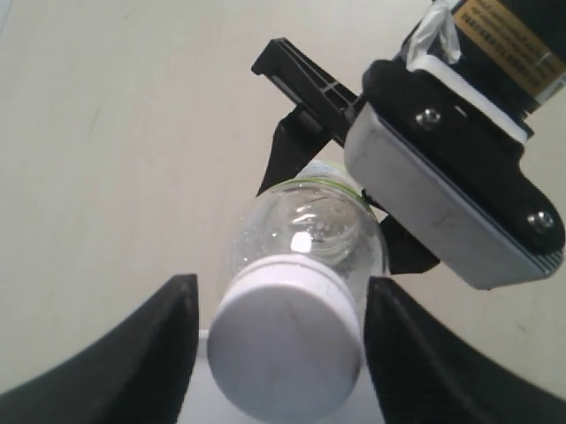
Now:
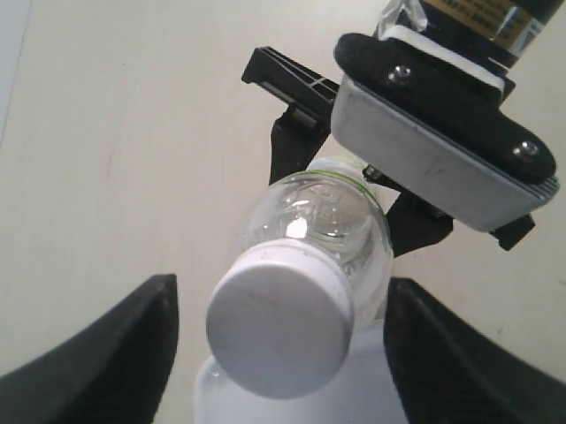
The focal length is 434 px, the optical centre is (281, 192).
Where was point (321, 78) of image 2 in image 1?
[334, 82]
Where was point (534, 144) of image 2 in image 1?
[550, 216]
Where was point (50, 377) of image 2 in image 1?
on the gripper
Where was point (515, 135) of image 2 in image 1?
[532, 202]
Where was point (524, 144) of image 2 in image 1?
[540, 214]
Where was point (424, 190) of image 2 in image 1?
[427, 238]
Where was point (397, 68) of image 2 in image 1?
[427, 111]
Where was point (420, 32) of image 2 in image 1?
[451, 65]
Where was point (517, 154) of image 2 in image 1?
[531, 222]
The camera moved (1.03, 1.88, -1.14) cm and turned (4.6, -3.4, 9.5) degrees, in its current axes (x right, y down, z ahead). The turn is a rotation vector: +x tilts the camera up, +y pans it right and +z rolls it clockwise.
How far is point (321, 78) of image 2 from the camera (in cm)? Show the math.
In image 1: (334, 82)
Lens distortion: small
With the camera's turn undone = (334, 82) rotated by (-4.6, 3.4, -9.5) degrees = (343, 108)
Shift in y = 108 - 78 = 30 px
Pixels from centre = 108 - 192 = -84 px
Depth = (focal length * move down - pixels from centre * move ahead) / shift = (434 * 1.88 - (-84) * (-1.14)) / 30 = (815.92 - 95.76) / 30 = 720.16 / 30 = 24.0 cm
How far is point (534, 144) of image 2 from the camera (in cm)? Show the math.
In image 1: (550, 216)
Lens distortion: small
With the camera's turn undone = (550, 216) rotated by (-4.6, 3.4, -9.5) degrees = (591, 204)
Shift in y = 204 - 144 = 60 px
Pixels from centre = 204 - 192 = 12 px
Depth = (focal length * move down - pixels from centre * move ahead) / shift = (434 * 1.88 - 12 * (-1.14)) / 60 = (815.92 - (-13.68)) / 60 = 829.6 / 60 = 13.8 cm
